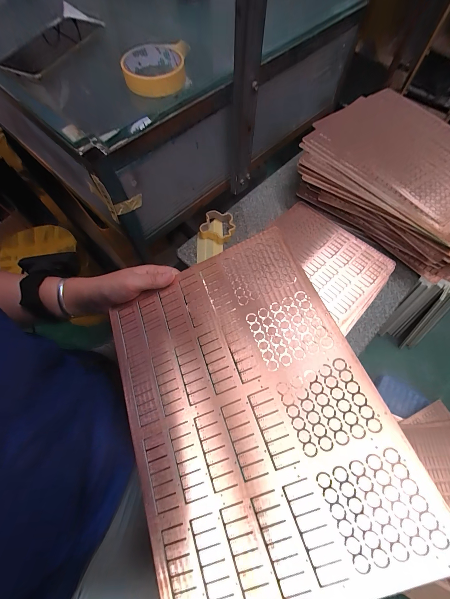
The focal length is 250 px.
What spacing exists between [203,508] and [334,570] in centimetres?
11.0

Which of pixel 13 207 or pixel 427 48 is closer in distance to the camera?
pixel 13 207

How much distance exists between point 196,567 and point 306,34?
750 mm

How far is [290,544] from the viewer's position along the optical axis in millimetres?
184

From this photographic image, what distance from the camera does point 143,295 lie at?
321 mm

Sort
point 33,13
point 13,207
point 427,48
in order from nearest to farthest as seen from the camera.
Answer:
1. point 33,13
2. point 13,207
3. point 427,48

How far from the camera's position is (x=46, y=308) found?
0.324m

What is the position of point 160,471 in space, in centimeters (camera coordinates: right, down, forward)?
(-6.4, 17.3, 23.4)

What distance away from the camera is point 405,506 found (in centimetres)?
17.6

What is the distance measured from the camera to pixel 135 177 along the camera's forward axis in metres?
0.373

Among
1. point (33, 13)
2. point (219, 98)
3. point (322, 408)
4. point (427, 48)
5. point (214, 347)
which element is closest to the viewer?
point (322, 408)

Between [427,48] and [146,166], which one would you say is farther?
[427,48]

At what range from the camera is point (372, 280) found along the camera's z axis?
47.5cm

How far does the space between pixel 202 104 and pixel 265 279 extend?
287 mm

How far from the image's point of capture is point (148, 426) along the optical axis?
255 millimetres

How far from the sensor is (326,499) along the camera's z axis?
191 mm

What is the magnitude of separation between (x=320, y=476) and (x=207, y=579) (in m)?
0.126

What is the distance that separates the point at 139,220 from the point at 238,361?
310 millimetres

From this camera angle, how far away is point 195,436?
23.9cm

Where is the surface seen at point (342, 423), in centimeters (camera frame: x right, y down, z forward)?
(10.4, 11.1, 21.0)

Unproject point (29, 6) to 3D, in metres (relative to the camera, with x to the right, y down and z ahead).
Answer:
(-0.350, -0.523, 0.486)

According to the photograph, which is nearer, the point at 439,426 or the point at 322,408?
the point at 322,408

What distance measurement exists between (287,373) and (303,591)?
0.535ft
